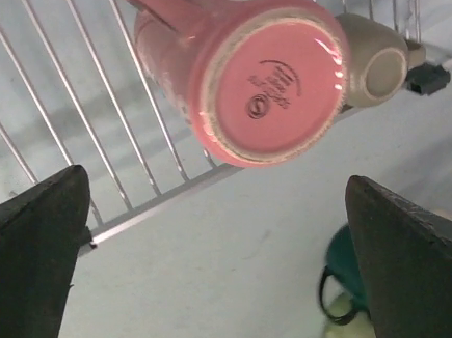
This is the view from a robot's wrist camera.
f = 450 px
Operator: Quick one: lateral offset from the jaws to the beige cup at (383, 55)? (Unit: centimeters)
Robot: From here, 11.6 cm to the right.
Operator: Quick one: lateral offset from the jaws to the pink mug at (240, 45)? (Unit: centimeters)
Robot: From here, 1.1 cm to the right.
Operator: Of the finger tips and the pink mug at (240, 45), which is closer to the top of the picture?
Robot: The pink mug at (240, 45) is closer to the top edge than the finger tips.
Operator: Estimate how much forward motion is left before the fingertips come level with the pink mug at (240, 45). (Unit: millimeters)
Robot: I'd say 67 mm.
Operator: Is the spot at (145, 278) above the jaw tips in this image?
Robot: No.
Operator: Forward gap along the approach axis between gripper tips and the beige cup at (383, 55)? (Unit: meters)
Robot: Something like 0.157 m.
